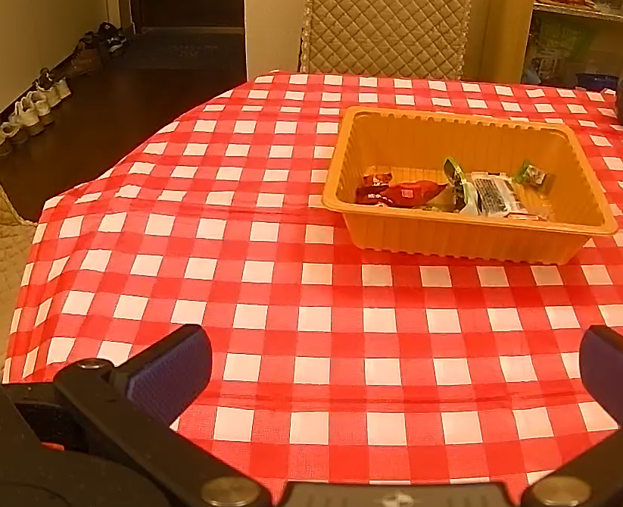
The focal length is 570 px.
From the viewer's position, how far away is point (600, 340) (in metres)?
0.120

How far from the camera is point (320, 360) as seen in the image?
451mm

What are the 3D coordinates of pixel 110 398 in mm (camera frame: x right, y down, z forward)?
(-35, 25, 90)

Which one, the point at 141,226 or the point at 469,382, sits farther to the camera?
the point at 141,226

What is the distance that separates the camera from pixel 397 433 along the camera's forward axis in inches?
15.55

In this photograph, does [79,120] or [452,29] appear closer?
[452,29]

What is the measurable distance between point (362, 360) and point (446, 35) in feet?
3.788

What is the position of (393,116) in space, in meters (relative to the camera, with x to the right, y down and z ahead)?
(0.094, -0.160, 0.641)

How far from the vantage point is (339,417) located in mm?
409

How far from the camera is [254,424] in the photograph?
404mm

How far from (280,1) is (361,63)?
377mm

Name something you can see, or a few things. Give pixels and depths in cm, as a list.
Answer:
- red checked cloth (381, 320): 48.3 cm
- orange plastic tray (584, 183): 53.4 cm

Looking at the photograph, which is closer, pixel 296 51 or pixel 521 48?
pixel 521 48

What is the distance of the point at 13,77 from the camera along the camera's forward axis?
2.291 meters

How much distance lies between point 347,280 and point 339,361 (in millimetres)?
94

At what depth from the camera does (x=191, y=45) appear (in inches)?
121.37

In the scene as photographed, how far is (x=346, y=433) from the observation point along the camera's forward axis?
1.304ft

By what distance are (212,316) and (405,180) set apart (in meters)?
0.287
